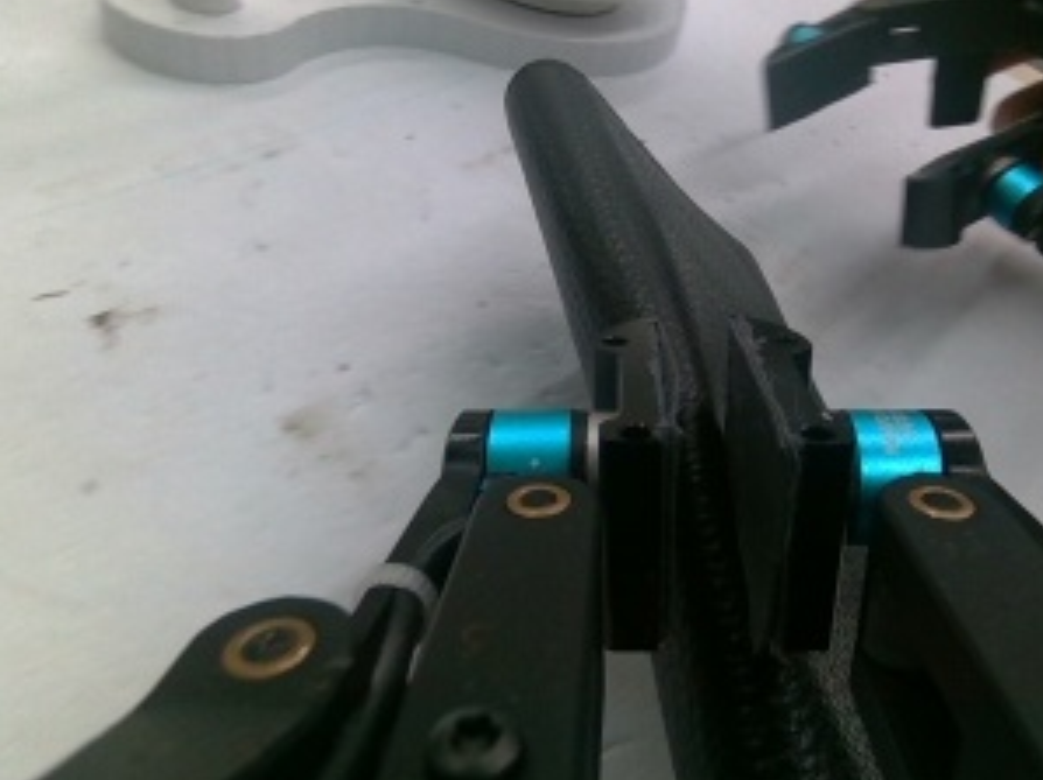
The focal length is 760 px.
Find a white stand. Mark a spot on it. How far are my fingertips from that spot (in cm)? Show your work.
Where the fingertips would meet: at (691, 427), depth ≈ 11.4 cm
White stand: at (215, 19), depth ≈ 23.7 cm
Forward = object depth - fingertip depth = 23.7 - 11.4 = 12.3 cm
Right of the fingertips ≈ -13.9 cm
Down from the fingertips ≈ -12.0 cm
Total distance = √(forward² + right² + down²) = √(12.3² + (-13.9)² + (-12.0)²) = 22.1 cm
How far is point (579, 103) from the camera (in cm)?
16.4
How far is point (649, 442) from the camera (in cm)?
7.8
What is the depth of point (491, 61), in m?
0.293
